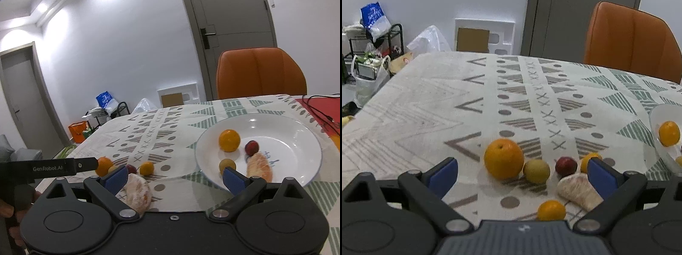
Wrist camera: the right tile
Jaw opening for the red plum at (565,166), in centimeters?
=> 2.5
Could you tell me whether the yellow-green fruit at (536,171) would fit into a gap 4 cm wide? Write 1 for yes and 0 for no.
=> 1
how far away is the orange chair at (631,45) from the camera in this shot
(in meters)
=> 0.767
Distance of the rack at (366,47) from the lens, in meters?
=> 1.438
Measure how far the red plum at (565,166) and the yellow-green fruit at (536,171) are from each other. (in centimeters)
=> 3.4
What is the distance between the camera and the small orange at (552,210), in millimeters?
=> 180
